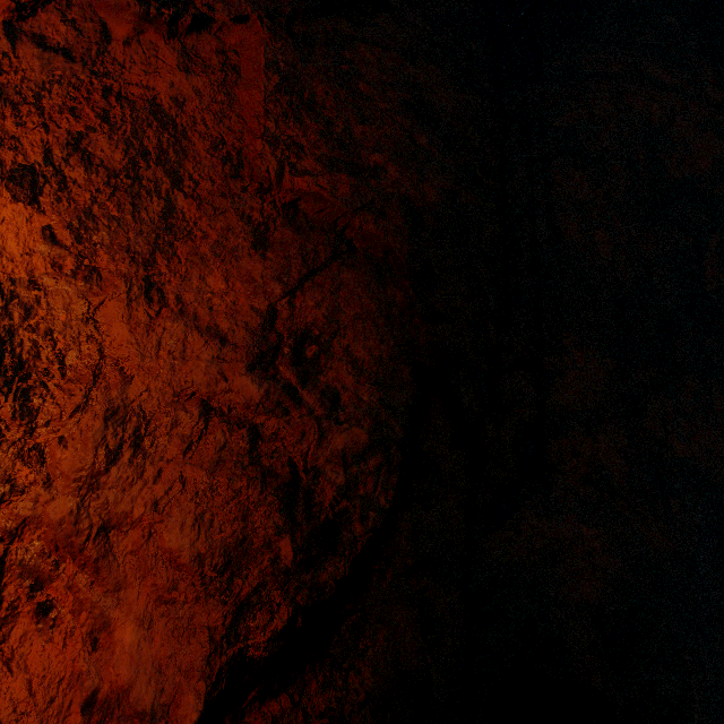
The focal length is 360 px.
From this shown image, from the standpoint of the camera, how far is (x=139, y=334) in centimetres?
154

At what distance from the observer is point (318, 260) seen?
1472mm

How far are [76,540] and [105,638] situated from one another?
36 cm

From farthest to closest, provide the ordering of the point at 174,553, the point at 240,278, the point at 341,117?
the point at 341,117
the point at 240,278
the point at 174,553

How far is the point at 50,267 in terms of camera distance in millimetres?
1562

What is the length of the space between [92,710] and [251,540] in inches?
27.7

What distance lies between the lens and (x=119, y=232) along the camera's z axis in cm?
157

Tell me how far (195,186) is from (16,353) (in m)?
1.05

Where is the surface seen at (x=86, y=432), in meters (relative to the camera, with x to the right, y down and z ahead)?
(-1.12, 0.29, 1.47)

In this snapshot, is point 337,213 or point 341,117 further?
point 341,117

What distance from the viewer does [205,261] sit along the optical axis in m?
1.53

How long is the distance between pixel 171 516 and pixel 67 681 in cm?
59

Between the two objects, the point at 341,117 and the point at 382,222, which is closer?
the point at 382,222

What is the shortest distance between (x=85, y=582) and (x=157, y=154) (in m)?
1.73

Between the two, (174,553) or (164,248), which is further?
(164,248)

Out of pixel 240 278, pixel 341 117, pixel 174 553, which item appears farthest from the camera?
pixel 341 117

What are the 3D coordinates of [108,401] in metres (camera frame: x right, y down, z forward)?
(-1.04, 0.16, 1.49)

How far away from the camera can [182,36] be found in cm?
167

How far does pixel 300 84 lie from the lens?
1666mm

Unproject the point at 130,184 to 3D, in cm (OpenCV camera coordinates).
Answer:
(-101, -77, 158)

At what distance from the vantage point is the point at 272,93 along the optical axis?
1660 millimetres

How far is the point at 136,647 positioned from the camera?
3.59 ft

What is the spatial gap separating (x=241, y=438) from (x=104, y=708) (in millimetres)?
855
